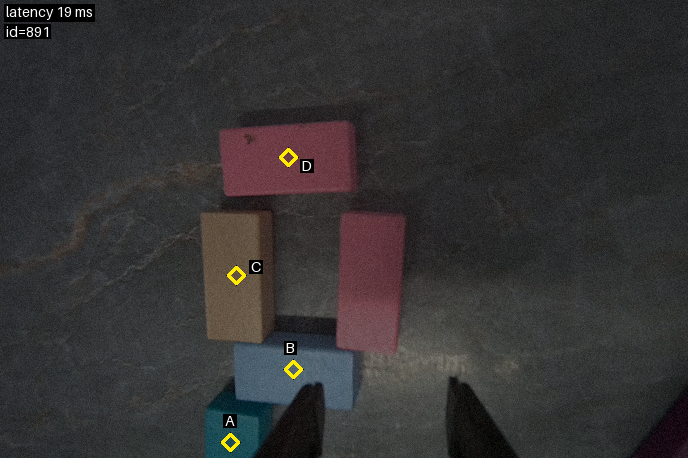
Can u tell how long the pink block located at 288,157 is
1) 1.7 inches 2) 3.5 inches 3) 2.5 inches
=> 3) 2.5 inches
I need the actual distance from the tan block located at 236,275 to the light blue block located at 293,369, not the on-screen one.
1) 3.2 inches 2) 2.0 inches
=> 2) 2.0 inches
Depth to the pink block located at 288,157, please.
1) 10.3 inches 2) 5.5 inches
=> 2) 5.5 inches
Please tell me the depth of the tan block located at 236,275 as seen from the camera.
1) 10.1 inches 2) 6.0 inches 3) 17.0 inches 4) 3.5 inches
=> 2) 6.0 inches
